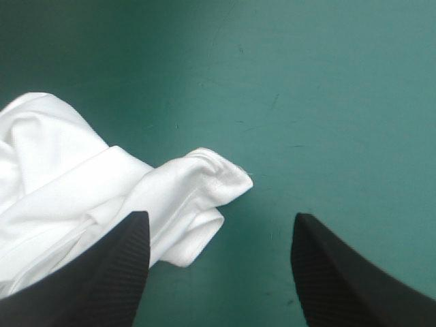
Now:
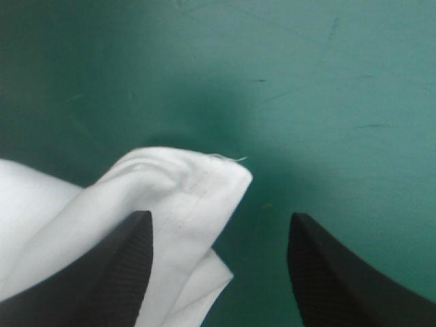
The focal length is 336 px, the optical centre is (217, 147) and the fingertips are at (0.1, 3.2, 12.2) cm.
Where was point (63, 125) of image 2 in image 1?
[142, 139]
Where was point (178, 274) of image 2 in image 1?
[196, 209]
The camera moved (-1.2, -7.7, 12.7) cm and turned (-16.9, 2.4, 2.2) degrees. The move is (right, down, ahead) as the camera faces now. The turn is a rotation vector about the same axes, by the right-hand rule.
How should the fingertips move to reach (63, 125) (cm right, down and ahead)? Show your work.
Match in image 1: (142, 139)
Lens distortion: small
Corrected for the turn = (142, 139) rotated by (16.9, -2.4, -2.2) degrees = (120, 39)
Shift in y = 39 - 125 = -86 px
Pixels from centre = 39 - 147 = -108 px
Depth = (focal length · move down - pixels from centre · move ahead) / shift = (336 · (-7.7) - (-108) · 12.7) / (-86) = (-2587.2 - (-1371.6)) / (-86) = -1215.6 / (-86) = 14.1 cm
Right of the camera = (x - centre x) · depth / focal length = (63 - 217) · 14.1 / 336 = -6.5 cm
Down from the camera = (y - centre y) · depth / focal length = (125 - 147) · 14.1 / 336 = -0.9 cm
Offset = (right, down, depth) - fingertips = (-6.5, -0.9, 14.1) - (0.1, 3.2, 12.2) = (-6.6, -4.1, 1.9) cm
Is that point where the fingertips would close? no
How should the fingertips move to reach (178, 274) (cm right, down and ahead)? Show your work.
Match in image 1: (196, 209)
Lens distortion: small
Corrected for the turn = (196, 209) rotated by (16.9, -2.4, -2.2) degrees = (183, 110)
Shift in y = 110 - 274 = -164 px
Pixels from centre = 110 - 147 = -37 px
Depth = (focal length · move down - pixels from centre · move ahead) / shift = (336 · (-7.7) - (-37) · 12.7) / (-164) = (-2587.2 - (-469.9)) / (-164) = -2117.3 / (-164) = 12.9 cm
Right of the camera = (x - centre x) · depth / focal length = (178 - 217) · 12.9 / 336 = -1.5 cm
Down from the camera = (y - centre y) · depth / focal length = (274 - 147) · 12.9 / 336 = 4.9 cm
Offset = (right, down, depth) - fingertips = (-1.5, 4.9, 12.9) - (0.1, 3.2, 12.2) = (-1.6, 1.7, 0.7) cm
Is that point where the fingertips would close? no
